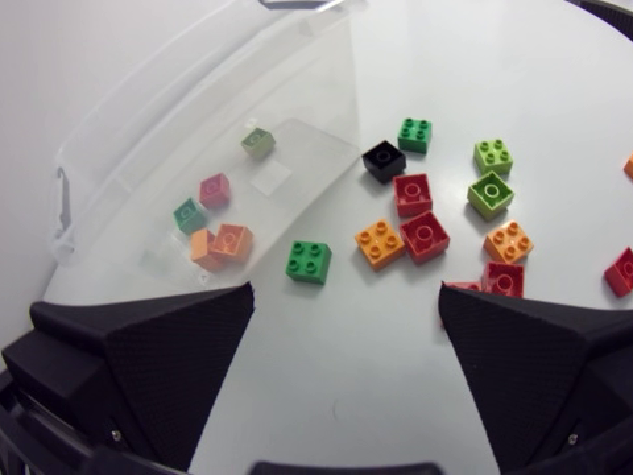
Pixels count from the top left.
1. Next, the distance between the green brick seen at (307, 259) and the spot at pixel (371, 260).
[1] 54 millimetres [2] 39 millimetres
[1]
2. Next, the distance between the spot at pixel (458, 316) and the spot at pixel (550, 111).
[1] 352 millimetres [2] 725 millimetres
[1]
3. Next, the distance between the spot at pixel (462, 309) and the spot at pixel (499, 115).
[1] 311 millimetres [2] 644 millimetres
[1]
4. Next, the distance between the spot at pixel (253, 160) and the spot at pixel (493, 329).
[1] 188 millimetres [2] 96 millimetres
[1]
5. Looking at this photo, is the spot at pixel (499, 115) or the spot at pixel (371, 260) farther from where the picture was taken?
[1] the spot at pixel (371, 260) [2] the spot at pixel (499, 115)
[2]
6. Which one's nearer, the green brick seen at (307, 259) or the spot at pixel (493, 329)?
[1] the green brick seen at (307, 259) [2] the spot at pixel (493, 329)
[2]
